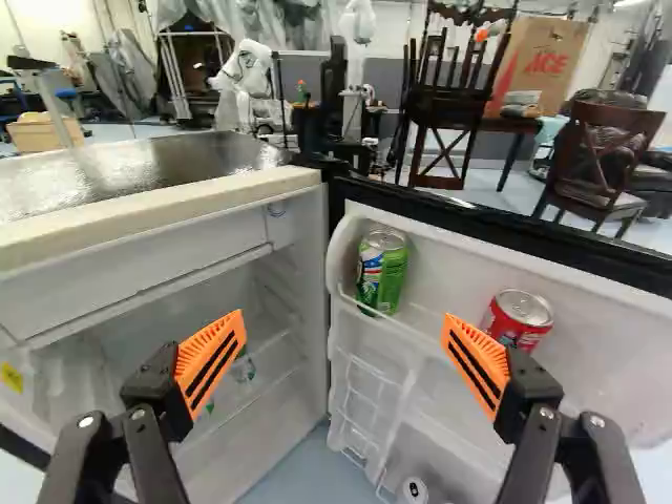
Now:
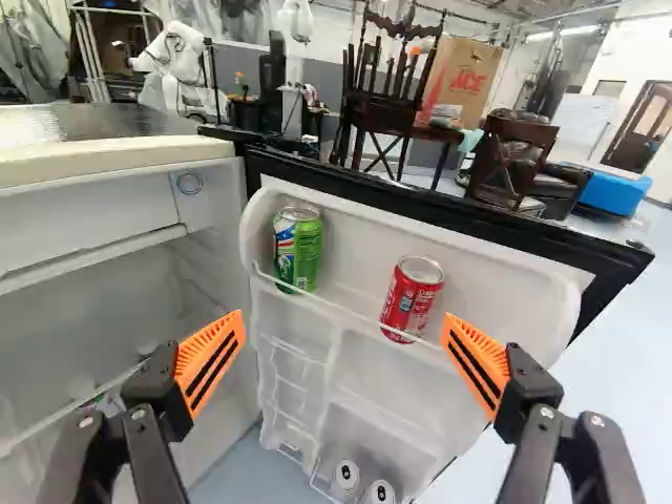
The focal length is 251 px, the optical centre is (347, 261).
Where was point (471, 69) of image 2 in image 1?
[551, 49]
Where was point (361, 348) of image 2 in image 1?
[442, 375]
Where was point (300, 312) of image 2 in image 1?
[380, 334]
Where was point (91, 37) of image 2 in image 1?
[174, 59]
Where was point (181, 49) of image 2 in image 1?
[251, 65]
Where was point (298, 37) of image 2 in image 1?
[360, 39]
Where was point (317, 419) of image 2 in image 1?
[388, 434]
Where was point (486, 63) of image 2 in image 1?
[569, 41]
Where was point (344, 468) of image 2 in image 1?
[412, 485]
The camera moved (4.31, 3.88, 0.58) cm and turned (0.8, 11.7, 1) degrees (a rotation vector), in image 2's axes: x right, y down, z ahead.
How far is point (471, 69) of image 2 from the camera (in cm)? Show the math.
Match in image 1: (551, 49)
Lens distortion: too large to triangulate
Depth by eye ≈ 201.3 cm
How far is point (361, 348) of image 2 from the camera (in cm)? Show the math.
Match in image 1: (442, 375)
Lens distortion: small
Corrected for the turn = (442, 375) rotated by (-0.8, -11.7, -1) degrees = (389, 372)
Disparity in x = 389 - 361 = 28 px
Pixels from centre = 389 - 347 = 42 px
Depth = (focal length · move right - pixels from centre · move ahead) / disparity = (251 · 4.31 - 42 · 0.58) / 28 = (1081.81 - 24.36) / 28 = 1057.45 / 28 = 37.8 cm
